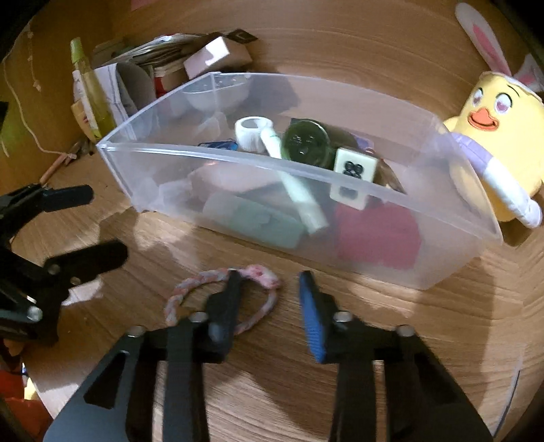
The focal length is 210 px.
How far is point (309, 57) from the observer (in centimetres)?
22.3

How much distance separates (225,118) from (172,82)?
0.111 metres

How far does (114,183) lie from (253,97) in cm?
19.3

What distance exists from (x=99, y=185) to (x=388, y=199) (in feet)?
0.970

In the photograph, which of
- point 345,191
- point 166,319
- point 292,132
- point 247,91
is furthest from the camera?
point 247,91

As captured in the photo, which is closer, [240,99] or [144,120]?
[144,120]

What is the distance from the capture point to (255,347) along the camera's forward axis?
105mm

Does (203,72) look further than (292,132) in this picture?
Yes

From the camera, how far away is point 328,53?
0.208 m

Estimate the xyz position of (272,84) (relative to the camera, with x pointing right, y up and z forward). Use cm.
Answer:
(0.4, 14.9, 18.5)

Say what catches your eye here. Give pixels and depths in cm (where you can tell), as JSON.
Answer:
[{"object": "clear bin", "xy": [374, 201]}, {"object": "table", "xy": [272, 391], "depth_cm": 8.8}]

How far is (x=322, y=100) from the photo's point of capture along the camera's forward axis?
0.182 m

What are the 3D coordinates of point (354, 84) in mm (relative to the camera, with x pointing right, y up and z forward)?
(121, 199, 230)

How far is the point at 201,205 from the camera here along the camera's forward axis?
12.8 centimetres

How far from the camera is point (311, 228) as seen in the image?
0.349 feet

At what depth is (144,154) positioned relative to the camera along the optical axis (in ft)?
0.332

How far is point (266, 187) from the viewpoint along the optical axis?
93 millimetres

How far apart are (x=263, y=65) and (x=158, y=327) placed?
13.73 inches
